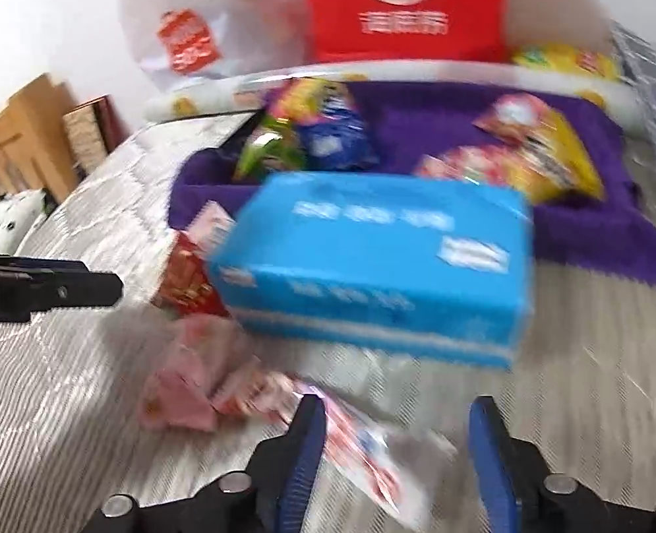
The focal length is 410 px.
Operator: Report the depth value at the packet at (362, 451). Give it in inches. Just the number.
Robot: 6.3
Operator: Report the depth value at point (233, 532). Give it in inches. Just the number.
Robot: 2.4
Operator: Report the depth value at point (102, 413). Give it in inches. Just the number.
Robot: 8.6
